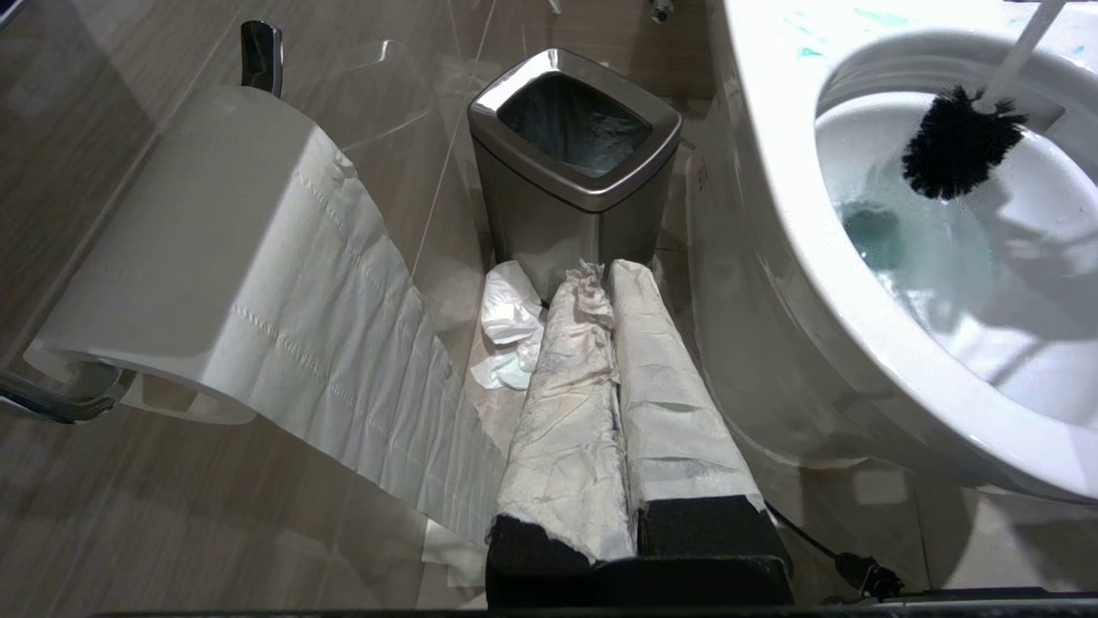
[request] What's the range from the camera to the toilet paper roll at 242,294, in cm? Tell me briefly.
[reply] The toilet paper roll at 242,294 has a depth from the camera of 17.7 centimetres.
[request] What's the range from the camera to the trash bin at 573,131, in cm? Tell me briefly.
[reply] The trash bin at 573,131 has a depth from the camera of 76.0 centimetres.
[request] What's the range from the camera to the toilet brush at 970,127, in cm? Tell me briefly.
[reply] The toilet brush at 970,127 has a depth from the camera of 50.6 centimetres.
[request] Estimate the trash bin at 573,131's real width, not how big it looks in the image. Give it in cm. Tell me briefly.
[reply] In reality, the trash bin at 573,131 is 25.9 centimetres wide.
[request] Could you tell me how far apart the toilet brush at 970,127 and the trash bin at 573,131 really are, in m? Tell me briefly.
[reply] From the toilet brush at 970,127 to the trash bin at 573,131 it is 0.444 metres.
